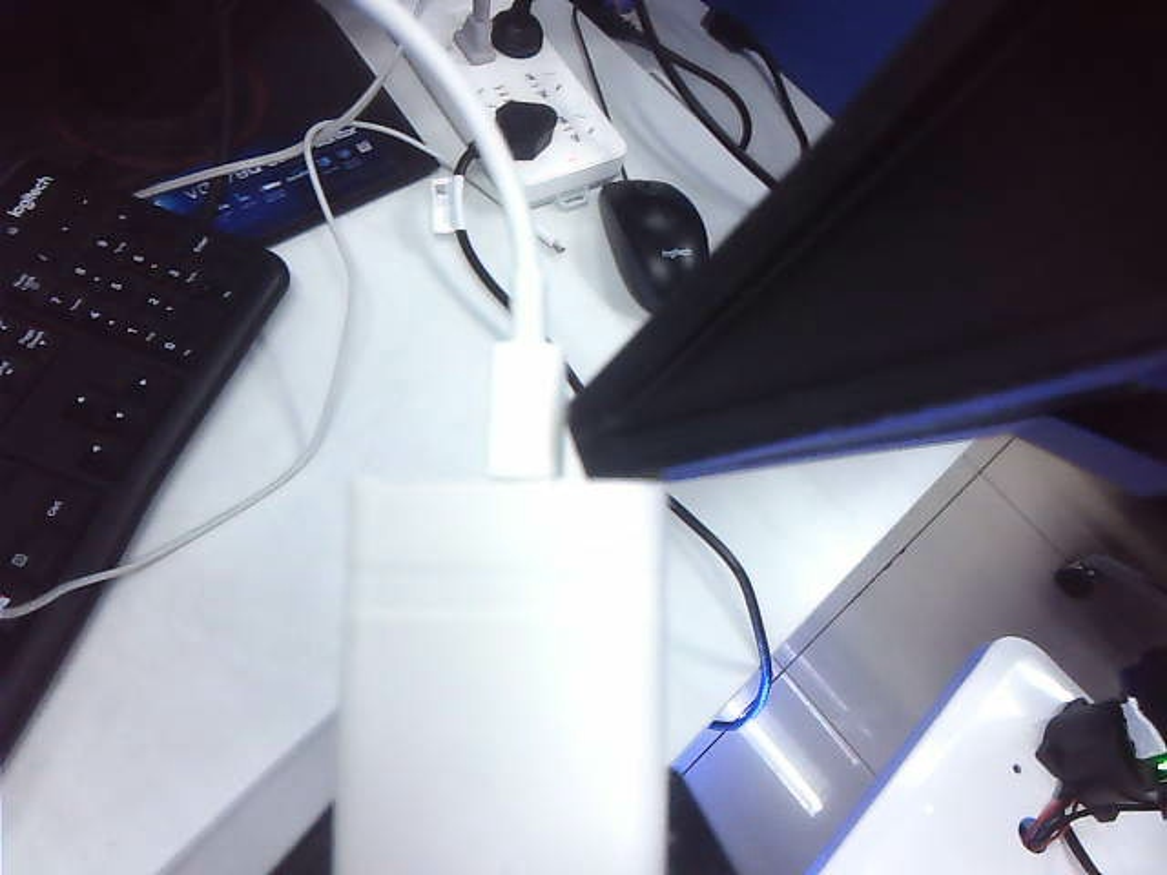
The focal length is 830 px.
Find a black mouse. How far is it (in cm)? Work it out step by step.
Location: (653, 226)
Opposite edges: (615, 253), (700, 222)
Apparent size = sqrt((700 - 615)**2 + (253 - 222)**2) = 90 px
Actual size ~ 5.9 cm
Depth = focal length * actual size / apparent size = 830 * 5.9 / 90 = 54.4 cm
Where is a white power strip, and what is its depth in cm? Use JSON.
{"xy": [580, 159], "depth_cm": 54.0}
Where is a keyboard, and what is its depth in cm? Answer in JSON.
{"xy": [132, 308], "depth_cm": 40.1}
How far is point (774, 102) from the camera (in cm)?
74.5
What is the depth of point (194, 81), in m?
0.476
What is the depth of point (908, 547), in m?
1.447
